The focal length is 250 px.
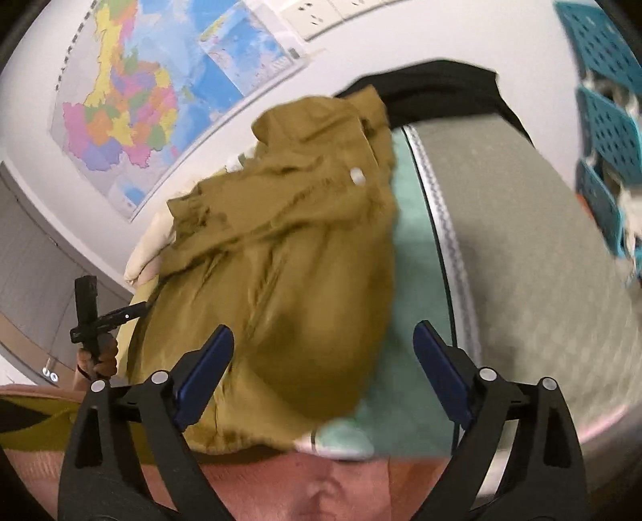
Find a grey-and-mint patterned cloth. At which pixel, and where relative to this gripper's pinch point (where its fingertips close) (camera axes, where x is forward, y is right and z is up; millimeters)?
[522, 249], offset (3, 138, 45)

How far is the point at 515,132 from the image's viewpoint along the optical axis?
7.22 inches

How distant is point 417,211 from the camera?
0.206 m

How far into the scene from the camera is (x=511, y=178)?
16.6cm

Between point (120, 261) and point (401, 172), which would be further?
point (120, 261)

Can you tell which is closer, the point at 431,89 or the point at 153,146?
the point at 431,89

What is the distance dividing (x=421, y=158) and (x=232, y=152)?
20.20 inches

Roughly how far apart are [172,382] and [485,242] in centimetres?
19.7

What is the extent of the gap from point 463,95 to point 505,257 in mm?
242

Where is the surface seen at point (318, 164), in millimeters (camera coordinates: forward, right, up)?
(269, -4, 110)

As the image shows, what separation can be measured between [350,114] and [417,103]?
0.096 m

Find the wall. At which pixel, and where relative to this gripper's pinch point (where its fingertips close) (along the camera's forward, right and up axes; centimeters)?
(227, 140), offset (42.2, -24.0, 34.4)

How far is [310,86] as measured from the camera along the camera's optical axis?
43.0 cm

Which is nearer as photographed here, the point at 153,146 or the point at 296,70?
the point at 296,70

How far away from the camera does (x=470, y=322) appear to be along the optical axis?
0.420 ft

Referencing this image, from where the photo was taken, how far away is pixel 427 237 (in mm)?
184

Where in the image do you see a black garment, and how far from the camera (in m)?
(441, 96), 0.250 m

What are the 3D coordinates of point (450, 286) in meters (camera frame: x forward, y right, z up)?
(0.150, 0.086, -0.017)

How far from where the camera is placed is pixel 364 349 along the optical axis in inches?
5.80

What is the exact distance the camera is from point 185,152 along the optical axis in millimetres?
575
